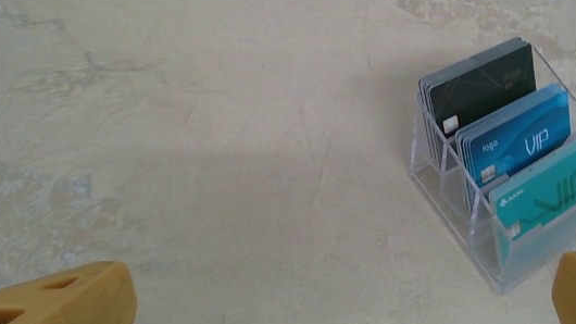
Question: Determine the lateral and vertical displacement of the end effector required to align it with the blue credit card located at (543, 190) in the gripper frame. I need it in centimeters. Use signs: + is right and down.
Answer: [12.4, 7.8]

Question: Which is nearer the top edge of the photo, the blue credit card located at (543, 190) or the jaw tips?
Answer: the blue credit card located at (543, 190)

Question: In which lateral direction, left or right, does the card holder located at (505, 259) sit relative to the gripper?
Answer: right

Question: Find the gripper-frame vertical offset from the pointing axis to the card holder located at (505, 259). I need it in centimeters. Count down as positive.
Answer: 10.9

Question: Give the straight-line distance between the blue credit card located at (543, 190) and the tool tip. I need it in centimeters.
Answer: 20.3

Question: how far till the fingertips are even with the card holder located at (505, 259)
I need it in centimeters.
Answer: 11.7

